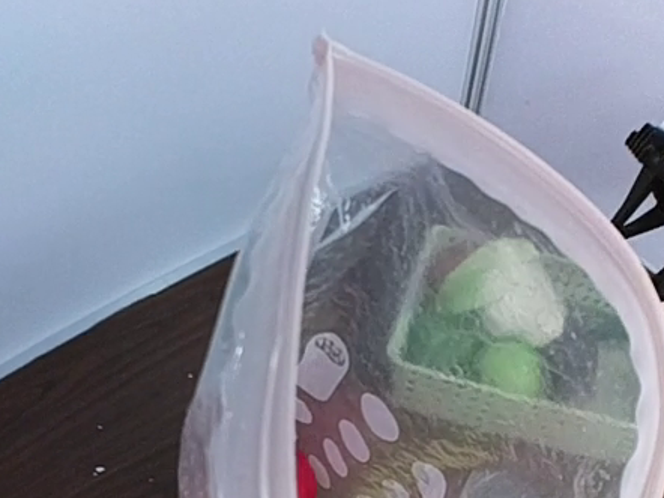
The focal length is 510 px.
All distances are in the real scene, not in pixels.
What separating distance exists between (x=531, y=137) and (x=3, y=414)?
0.873 meters

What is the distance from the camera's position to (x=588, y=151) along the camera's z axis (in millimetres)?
736

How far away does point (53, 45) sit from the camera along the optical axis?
39.8 cm

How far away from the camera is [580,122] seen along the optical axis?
0.728 m

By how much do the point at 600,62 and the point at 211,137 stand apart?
0.568m

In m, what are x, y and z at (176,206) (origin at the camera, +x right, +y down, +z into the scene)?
(-0.188, -0.053, 0.594)

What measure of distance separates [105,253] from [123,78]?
0.677 ft

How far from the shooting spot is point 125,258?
0.578 m

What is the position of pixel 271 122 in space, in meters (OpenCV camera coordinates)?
(-0.076, -0.160, 0.625)

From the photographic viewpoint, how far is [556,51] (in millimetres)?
711

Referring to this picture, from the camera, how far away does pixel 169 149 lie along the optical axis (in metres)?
0.547

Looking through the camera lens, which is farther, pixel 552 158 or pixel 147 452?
pixel 552 158

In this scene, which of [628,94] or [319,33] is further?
[628,94]

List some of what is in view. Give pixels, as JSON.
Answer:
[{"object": "zipper", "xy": [504, 175]}]

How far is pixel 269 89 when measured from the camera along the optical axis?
1.958ft

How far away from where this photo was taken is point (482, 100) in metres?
0.868

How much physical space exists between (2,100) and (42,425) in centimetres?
32.8

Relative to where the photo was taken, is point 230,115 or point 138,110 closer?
point 138,110
